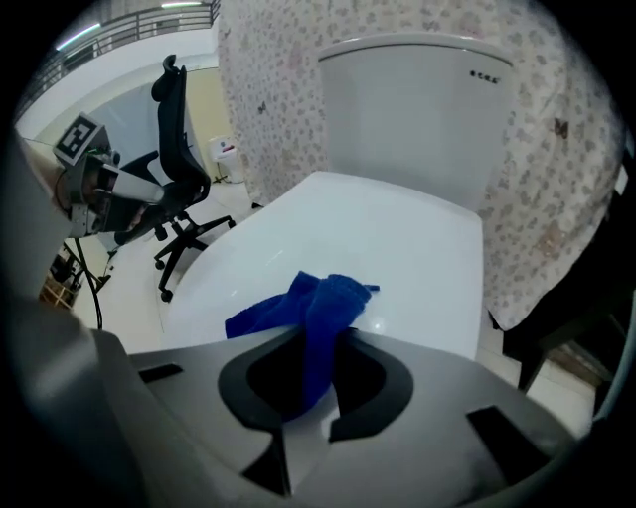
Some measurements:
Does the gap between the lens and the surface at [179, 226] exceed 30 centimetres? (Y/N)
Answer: Y.
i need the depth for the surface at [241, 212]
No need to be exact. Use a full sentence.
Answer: The surface at [241, 212] sits 120 centimetres from the camera.
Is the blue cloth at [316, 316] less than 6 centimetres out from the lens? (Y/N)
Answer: N.
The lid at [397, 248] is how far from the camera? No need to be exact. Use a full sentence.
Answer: The camera sees the lid at [397, 248] at a depth of 17 centimetres.
